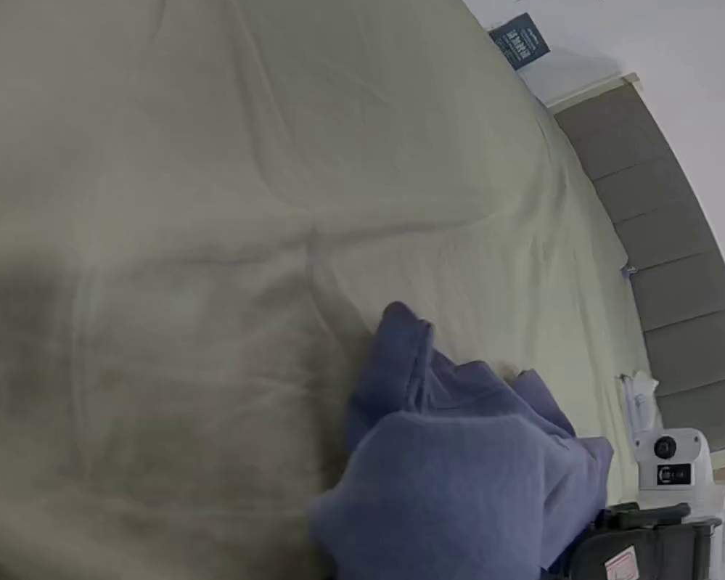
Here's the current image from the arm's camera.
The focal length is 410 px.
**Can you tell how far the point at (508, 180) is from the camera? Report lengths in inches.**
13.8 in

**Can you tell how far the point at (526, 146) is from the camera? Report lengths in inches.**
19.8 in

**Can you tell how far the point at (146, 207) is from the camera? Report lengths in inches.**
3.4 in

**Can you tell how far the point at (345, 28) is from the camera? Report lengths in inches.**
7.9 in

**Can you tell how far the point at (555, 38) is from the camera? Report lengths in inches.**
40.3 in

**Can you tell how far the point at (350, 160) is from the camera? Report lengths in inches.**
6.2 in

